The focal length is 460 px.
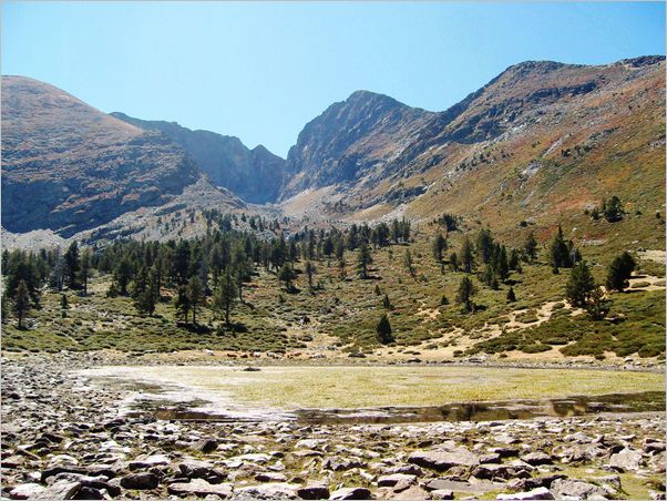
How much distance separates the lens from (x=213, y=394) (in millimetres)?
28453

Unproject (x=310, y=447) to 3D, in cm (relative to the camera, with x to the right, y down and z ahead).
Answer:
(-62, 534, 1262)

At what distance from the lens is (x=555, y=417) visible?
63.6 ft

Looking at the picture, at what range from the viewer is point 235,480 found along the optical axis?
9484 mm

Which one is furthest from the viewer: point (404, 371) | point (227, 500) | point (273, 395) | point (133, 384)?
point (404, 371)

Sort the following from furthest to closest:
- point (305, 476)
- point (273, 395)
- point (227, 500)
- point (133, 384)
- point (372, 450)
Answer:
point (133, 384), point (273, 395), point (372, 450), point (305, 476), point (227, 500)

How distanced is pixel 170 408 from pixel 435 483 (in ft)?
54.4

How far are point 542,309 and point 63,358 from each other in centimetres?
7273

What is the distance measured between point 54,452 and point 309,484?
649cm

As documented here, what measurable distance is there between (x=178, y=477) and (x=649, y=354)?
53198 millimetres

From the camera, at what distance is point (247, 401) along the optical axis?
24.9m

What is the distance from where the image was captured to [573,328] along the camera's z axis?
212 feet

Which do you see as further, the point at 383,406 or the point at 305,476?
the point at 383,406

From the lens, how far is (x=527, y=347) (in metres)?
62.2

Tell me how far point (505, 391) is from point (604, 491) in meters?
22.0

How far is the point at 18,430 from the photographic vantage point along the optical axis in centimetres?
1308

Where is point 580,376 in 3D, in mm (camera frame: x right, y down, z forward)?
(20210, 10310, 38062)

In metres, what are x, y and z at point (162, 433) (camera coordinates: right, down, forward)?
(-5.17, 5.54, 14.02)

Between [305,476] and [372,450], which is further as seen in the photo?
[372,450]

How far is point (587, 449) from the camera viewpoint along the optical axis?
11.3m

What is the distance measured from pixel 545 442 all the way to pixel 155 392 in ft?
75.6

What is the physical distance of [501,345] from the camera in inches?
2633

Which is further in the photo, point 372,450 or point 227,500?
point 372,450
